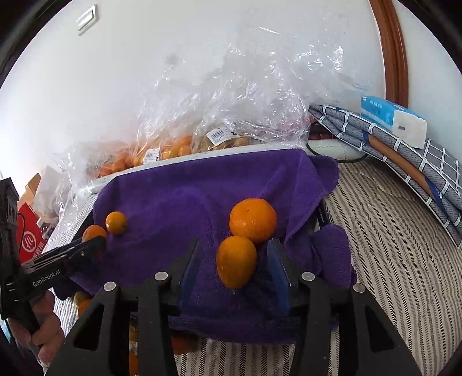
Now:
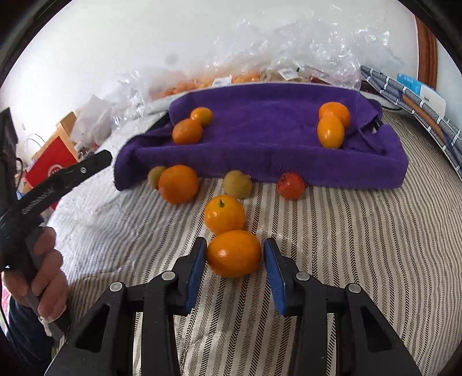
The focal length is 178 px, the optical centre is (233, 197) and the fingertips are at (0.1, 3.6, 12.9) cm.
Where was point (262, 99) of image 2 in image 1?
[181, 183]
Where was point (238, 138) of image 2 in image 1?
[145, 256]
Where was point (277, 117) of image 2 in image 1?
[191, 216]
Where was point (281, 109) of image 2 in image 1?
[197, 203]
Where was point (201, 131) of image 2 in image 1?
[114, 243]
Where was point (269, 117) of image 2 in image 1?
[183, 218]
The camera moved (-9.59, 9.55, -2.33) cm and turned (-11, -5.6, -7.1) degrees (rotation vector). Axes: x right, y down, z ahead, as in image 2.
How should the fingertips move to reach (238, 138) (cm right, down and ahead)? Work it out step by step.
Same point in image 1: (145, 256)
Lens distortion: too large to triangulate
Depth: about 21.5 cm
Right of the camera: about 0.6 cm
Down from the camera: about -7.4 cm
Offset = (right, down, depth) - fingertips = (0.6, -7.4, 21.5) - (0.1, 3.6, 12.9) = (0.5, -11.0, 8.6) cm
Between the fingers? no
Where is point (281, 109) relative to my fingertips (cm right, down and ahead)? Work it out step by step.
Same point in image 1: (197, 203)
Lens distortion: too large to triangulate
Depth: about 24.2 cm
Right of the camera: about 7.3 cm
Down from the camera: about -13.3 cm
Offset = (right, down, depth) - fingertips = (7.3, -13.3, 24.2) - (0.1, 3.6, 12.9) = (7.2, -16.9, 11.3) cm
Between the fingers? no
